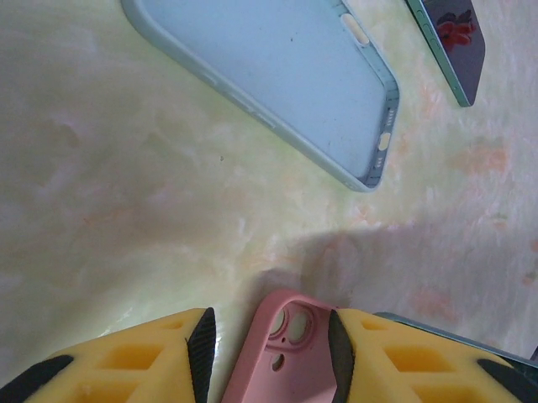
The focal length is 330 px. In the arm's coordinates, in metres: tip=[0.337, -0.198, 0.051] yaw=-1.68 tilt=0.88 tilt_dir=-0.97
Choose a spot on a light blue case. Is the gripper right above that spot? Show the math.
Light blue case: at (287, 59)
Going straight down, the gripper lands at: (204, 281)
Gap right in the image ≈ 0.036 m
Gap up in the image ≈ 0.093 m
Image right, in the arm's axes = (cos(yaw), sin(yaw)) = (cos(-1.68), sin(-1.68)) = (-0.109, -0.994)
Image up, in the arm's axes = (-sin(yaw), cos(yaw)) = (0.994, -0.109)
Move = gap right * image right + gap up * image up = 0.036 * (-0.109, -0.994) + 0.093 * (0.994, -0.109) = (0.089, -0.046) m
Goal = tip + move = (0.337, -0.198) + (0.089, -0.046) = (0.426, -0.244) m
Distance to move = sqrt(0.089^2 + (-0.046)^2) = 0.100 m
Lined up (within 0.02 m)? 0.100 >= 0.02, so no
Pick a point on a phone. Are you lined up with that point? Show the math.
Phone: at (449, 25)
Going straight down, the gripper lands at: (204, 281)
Gap right in the image ≈ 0.195 m
Gap up in the image ≈ 0.164 m
Image right, in the arm's axes = (cos(yaw), sin(yaw)) = (cos(-1.68), sin(-1.68)) = (-0.109, -0.994)
Image up, in the arm's axes = (-sin(yaw), cos(yaw)) = (0.994, -0.109)
Move = gap right * image right + gap up * image up = 0.195 * (-0.109, -0.994) + 0.164 * (0.994, -0.109) = (0.142, -0.212) m
Goal = tip + move = (0.337, -0.198) + (0.142, -0.212) = (0.479, -0.410) m
Distance to move = sqrt(0.142^2 + (-0.212)^2) = 0.255 m
Lined up (within 0.02 m)? 0.255 >= 0.02, so no
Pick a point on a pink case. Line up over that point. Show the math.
Pink case: at (281, 369)
Going straight down, the gripper lands at: (204, 281)
Gap right in the image ≈ 0.039 m
Gap up in the image ≈ -0.046 m
Image right, in the arm's axes = (cos(yaw), sin(yaw)) = (cos(-1.68), sin(-1.68)) = (-0.109, -0.994)
Image up, in the arm's axes = (-sin(yaw), cos(yaw)) = (0.994, -0.109)
Move = gap right * image right + gap up * image up = 0.039 * (-0.109, -0.994) + (-0.046) * (0.994, -0.109) = (-0.050, -0.034) m
Goal = tip + move = (0.337, -0.198) + (-0.050, -0.034) = (0.287, -0.232) m
Distance to move = sqrt((-0.050)^2 + (-0.034)^2) = 0.060 m
Lined up before moving (within 0.02 m)? 0.060 >= 0.02, so no
